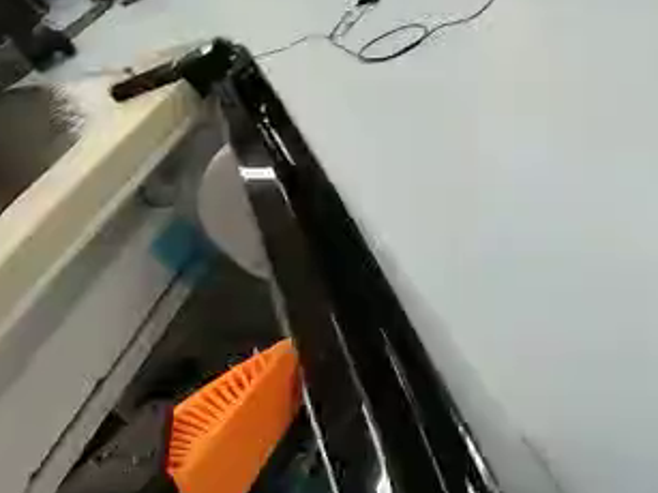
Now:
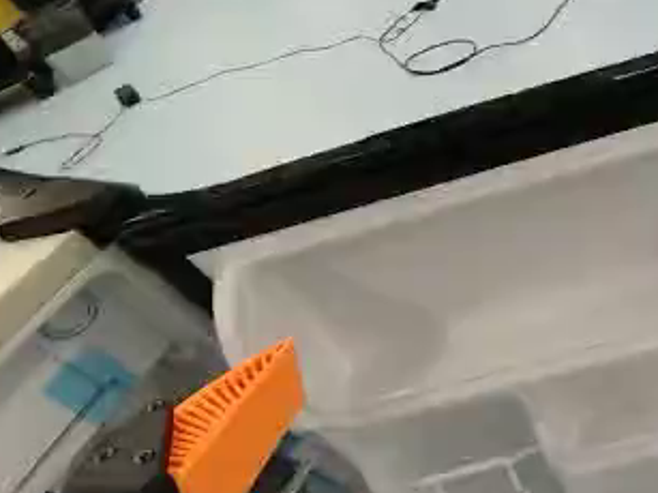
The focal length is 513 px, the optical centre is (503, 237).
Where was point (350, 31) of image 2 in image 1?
[299, 32]
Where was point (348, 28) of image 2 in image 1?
[296, 30]
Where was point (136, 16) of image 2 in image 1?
[71, 51]
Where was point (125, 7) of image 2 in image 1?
[60, 43]
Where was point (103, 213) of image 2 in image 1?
[204, 62]
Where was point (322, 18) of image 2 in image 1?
[267, 25]
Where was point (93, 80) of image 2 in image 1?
hidden
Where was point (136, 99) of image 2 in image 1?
hidden
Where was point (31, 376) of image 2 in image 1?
[138, 234]
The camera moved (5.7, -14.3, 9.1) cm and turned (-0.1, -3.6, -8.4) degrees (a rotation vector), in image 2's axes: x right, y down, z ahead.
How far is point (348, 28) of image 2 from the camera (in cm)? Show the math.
In image 1: (296, 30)
Lens distortion: small
With the camera's turn undone = (296, 30) rotated by (0.1, 3.6, 8.4) degrees = (364, 8)
Shift in y = 8 - 28 = -20 px
Pixels from centre = 8 - 237 = -229 px
Depth = (focal length × move down - pixels from centre × move ahead) / shift = (513 × (-14.3) - (-229) × 9.1) / (-20) = (-7335.9 - (-2083.9)) / (-20) = -5252 / (-20) = 262.6 cm
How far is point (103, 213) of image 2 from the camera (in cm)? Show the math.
In image 1: (204, 62)
Lens distortion: small
With the camera's turn undone = (204, 62) rotated by (0.1, 3.6, 8.4) degrees = (273, 28)
Shift in y = 28 - 213 = -185 px
Pixels from centre = 28 - 237 = -209 px
Depth = (focal length × move down - pixels from centre × move ahead) / shift = (513 × (-14.3) - (-209) × 9.1) / (-185) = (-7335.9 - (-1901.9)) / (-185) = -5434 / (-185) = 29.4 cm
